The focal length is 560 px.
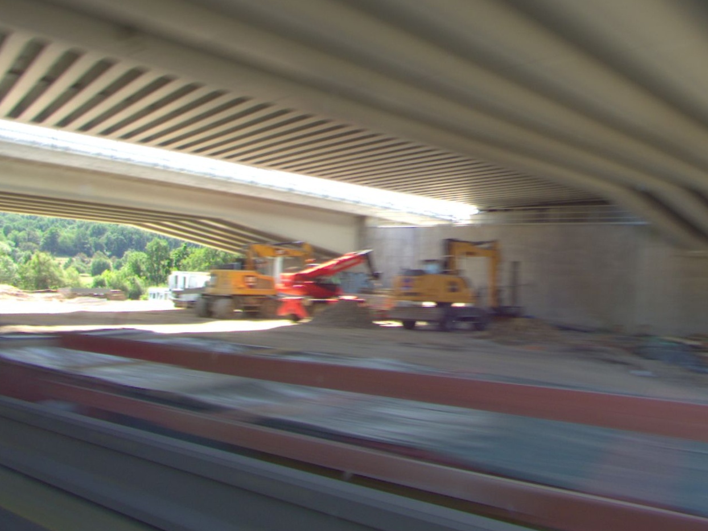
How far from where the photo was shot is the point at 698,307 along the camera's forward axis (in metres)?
24.9

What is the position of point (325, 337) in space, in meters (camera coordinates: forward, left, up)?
(20.84, 0.99, -2.54)

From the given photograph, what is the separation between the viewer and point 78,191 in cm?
2928

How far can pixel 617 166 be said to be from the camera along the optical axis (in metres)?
16.2

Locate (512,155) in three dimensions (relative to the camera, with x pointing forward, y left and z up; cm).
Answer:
(1617, -472, 314)

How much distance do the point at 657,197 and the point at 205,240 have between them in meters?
31.5

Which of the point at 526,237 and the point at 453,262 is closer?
the point at 453,262

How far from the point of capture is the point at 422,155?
866 inches

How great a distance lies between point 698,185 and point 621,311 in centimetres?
1212

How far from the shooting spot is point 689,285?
2521cm

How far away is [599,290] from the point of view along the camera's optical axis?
91.8 feet

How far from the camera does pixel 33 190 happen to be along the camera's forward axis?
28201 millimetres

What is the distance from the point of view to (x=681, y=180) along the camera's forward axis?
621 inches

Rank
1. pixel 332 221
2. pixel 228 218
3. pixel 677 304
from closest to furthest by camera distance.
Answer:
pixel 677 304 < pixel 228 218 < pixel 332 221

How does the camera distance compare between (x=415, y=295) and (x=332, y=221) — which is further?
(x=332, y=221)

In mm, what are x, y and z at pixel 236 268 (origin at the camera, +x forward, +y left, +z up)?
(30184, 5961, -137)

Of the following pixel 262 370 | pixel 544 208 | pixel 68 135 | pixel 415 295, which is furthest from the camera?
pixel 544 208

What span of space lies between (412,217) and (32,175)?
22.4 meters

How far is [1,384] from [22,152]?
20.8 metres

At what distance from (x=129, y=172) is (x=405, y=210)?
62.8ft

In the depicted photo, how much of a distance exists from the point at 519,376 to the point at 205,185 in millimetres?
23369

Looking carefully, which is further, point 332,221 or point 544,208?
point 332,221

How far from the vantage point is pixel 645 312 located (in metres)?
26.5
